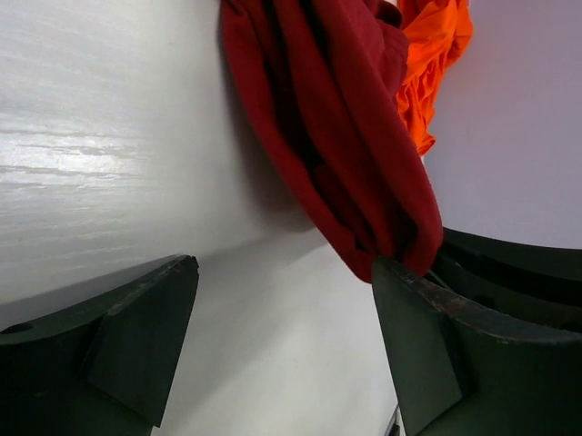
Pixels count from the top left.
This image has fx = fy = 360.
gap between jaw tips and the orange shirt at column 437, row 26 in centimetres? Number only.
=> 39.1
